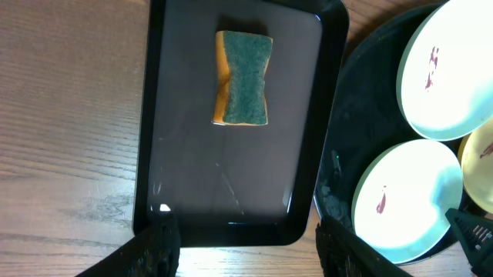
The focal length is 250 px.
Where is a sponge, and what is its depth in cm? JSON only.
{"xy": [243, 78], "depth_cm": 24.8}
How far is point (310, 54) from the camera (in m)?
0.288
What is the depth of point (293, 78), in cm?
28.9
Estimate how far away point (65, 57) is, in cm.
23.0
